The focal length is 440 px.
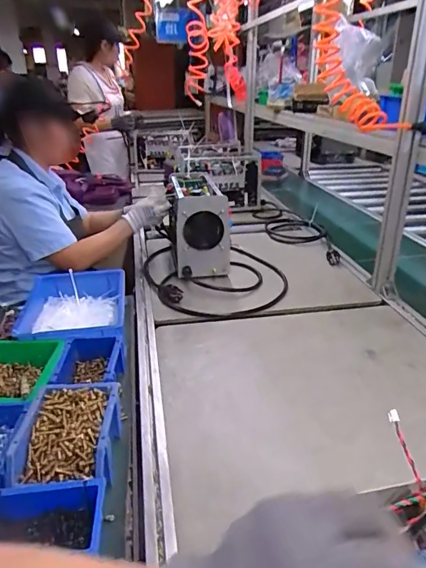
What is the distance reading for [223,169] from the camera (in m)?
1.78

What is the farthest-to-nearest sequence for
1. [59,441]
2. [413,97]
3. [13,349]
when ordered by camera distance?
[413,97], [13,349], [59,441]

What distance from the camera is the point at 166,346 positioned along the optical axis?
94.9 cm

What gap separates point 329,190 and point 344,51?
3.919ft

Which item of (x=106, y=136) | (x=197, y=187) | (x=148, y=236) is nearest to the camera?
(x=197, y=187)

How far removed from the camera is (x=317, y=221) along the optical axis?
1653mm

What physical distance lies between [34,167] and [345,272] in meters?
0.96

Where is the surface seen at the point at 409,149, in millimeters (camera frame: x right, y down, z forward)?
(460, -315, 1023)

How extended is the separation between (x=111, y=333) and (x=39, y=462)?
295mm

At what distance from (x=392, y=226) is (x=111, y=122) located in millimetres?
1892

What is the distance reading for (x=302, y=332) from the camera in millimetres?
1006

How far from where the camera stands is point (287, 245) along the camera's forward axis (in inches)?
60.05

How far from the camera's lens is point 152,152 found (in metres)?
2.69

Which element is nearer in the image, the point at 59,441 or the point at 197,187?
the point at 59,441

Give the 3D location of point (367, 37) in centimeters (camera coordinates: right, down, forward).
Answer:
(47.1, -75.4, 134.0)

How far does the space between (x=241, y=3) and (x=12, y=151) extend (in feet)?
4.23

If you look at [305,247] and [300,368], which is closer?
[300,368]

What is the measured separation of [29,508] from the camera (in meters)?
0.51

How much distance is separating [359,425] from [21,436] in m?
0.54

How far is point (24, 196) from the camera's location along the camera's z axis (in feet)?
3.88

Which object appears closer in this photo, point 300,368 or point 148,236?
point 300,368

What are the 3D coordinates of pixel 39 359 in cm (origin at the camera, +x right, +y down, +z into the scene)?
(-33.1, 14.4, 83.6)

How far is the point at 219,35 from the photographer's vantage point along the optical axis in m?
2.11
